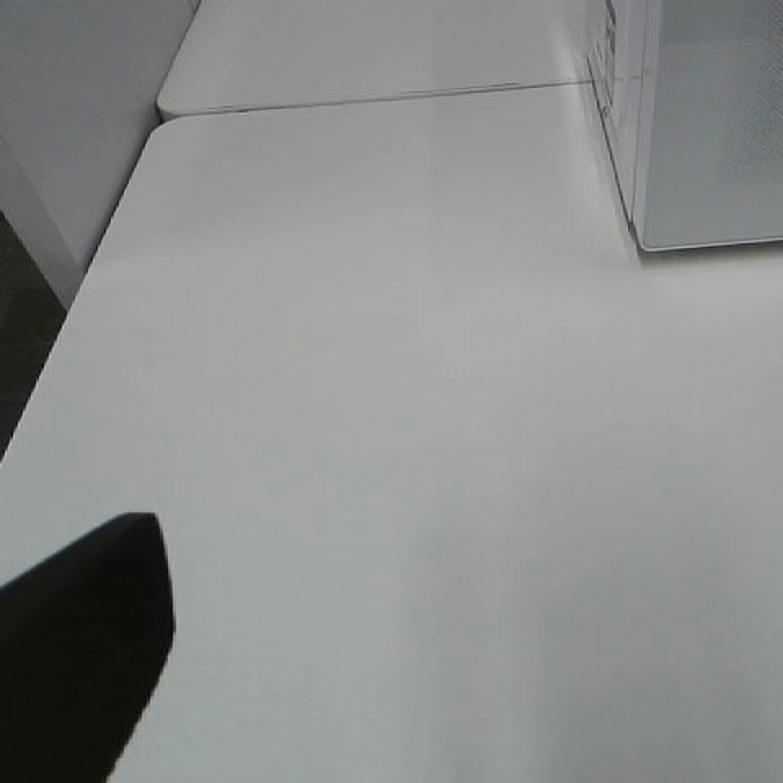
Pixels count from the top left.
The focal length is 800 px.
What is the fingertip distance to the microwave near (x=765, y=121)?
38.0cm
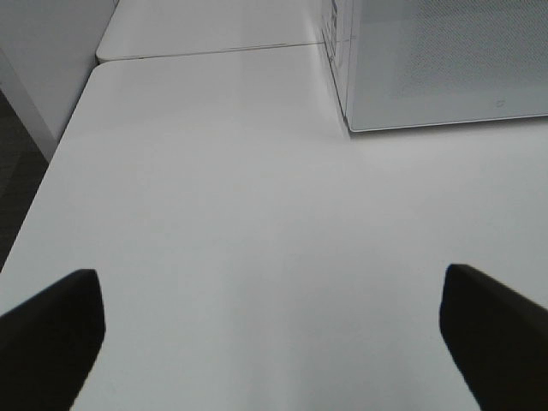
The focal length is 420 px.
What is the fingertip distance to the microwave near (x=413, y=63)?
38.0cm
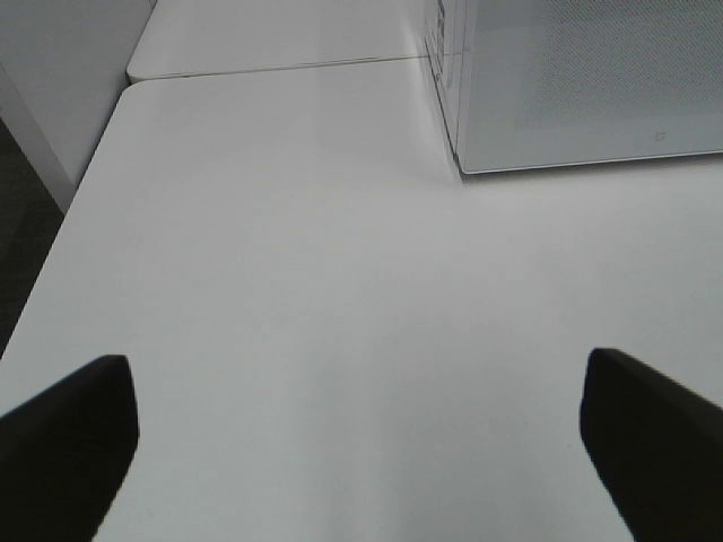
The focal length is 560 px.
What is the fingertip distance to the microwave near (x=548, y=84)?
38.1cm
